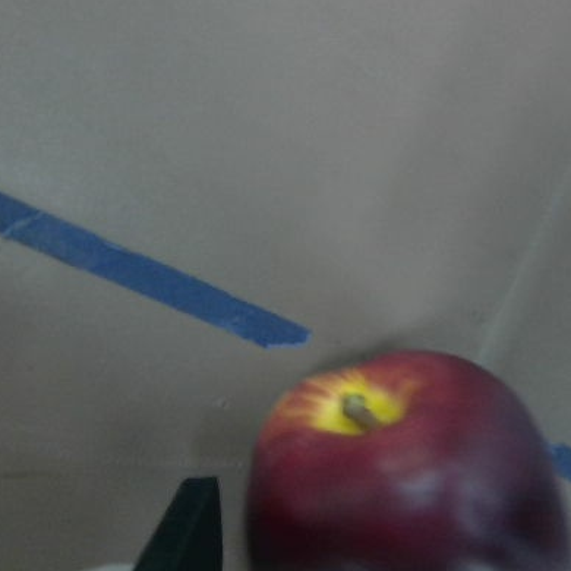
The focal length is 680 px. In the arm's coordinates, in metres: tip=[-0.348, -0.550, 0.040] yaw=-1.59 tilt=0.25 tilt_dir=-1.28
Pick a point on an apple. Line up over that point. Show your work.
Apple: pixel (409, 492)
Spot straight below the gripper: (413, 480)
Error right in the picture ≈ -0.001 m
Error up in the picture ≈ -0.003 m
Picture right, in the arm's axes = (cos(yaw), sin(yaw)) = (cos(-1.59), sin(-1.59)) = (-0.019, -1.000)
Picture up, in the arm's axes = (-sin(yaw), cos(yaw)) = (1.000, -0.019)
Move = error right × picture right + error up × picture up = -0.001 × (-0.019, -1.000) + (-0.003) × (1.000, -0.019) = (-0.003, 0.001) m
Target = tip + move = (-0.348, -0.550) + (-0.003, 0.001) = (-0.351, -0.549) m
Length of the move = √((-0.003)² + 0.001²) = 0.003 m
Lined up already (within 0.02 m)? 0.003 < 0.02, so yes
